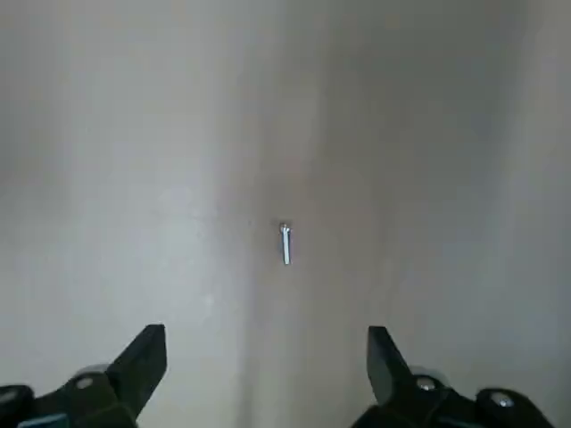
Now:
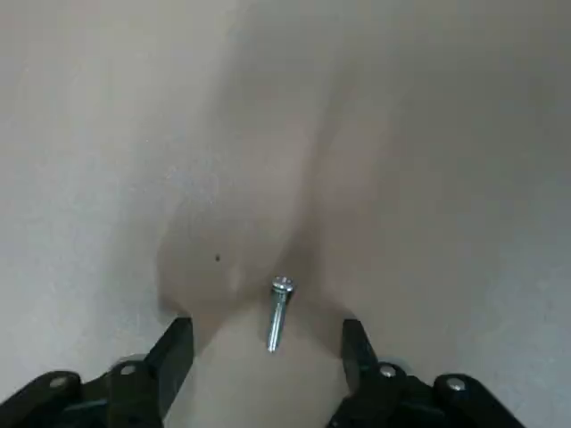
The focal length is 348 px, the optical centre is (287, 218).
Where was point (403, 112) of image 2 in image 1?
[323, 133]
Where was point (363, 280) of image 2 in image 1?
[323, 218]
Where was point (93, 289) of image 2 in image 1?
[191, 253]
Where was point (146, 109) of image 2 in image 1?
[200, 159]
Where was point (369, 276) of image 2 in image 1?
[326, 215]
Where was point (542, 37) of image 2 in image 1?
[378, 84]
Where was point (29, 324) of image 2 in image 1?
[162, 279]
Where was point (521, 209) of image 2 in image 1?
[391, 166]
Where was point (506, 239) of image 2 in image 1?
[388, 182]
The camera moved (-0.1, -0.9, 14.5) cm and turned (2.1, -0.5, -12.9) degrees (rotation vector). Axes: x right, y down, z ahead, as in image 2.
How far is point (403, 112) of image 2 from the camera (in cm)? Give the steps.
Same point in image 1: (323, 133)
Lens distortion: small
Corrected for the turn = (323, 133) rotated by (-2.1, 0.5, 12.9) degrees = (342, 157)
Parallax in x = 342 − 403 = -61 px
Pixels from centre = 342 − 287 = 55 px
Depth = (focal length × move right − pixels from centre × move ahead) ÷ parallax = (348 × (-0.1) − 55 × 14.5) ÷ (-61) = (-34.8 − 797.5) ÷ (-61) = -832.3 ÷ (-61) = 13.6 cm
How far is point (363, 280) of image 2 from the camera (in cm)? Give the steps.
Same point in image 1: (323, 218)
Lens distortion: small
Corrected for the turn = (323, 218) rotated by (-2.1, 0.5, 12.9) degrees = (324, 239)
Parallax in y = 239 − 280 = -41 px
Pixels from centre = 239 − 218 = 21 px
Depth = (focal length × move down − pixels from centre × move ahead) ÷ parallax = (348 × (-0.9) − 21 × 14.5) ÷ (-41) = (-313.2 − 304.5) ÷ (-41) = -617.7 ÷ (-41) = 15.1 cm
